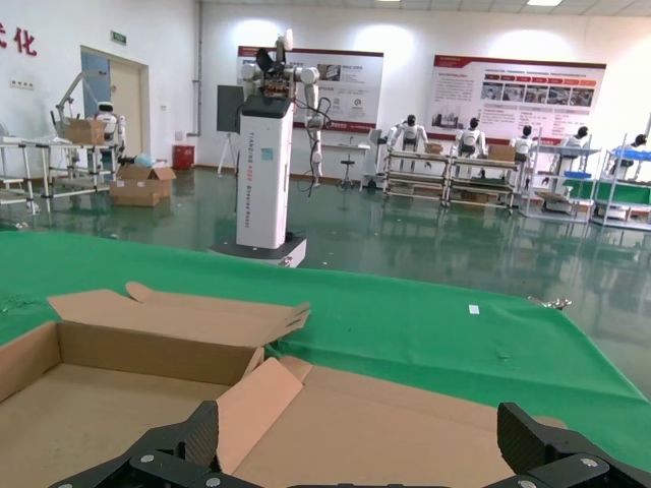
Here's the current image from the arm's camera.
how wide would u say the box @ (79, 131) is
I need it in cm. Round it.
The box @ (79, 131): about 29 centimeters.
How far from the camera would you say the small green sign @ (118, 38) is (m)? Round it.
5.62 meters or so.
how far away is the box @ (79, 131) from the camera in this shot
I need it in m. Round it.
About 4.67 meters.
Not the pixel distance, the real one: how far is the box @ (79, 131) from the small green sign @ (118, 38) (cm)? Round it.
About 187 centimeters, straight-line.
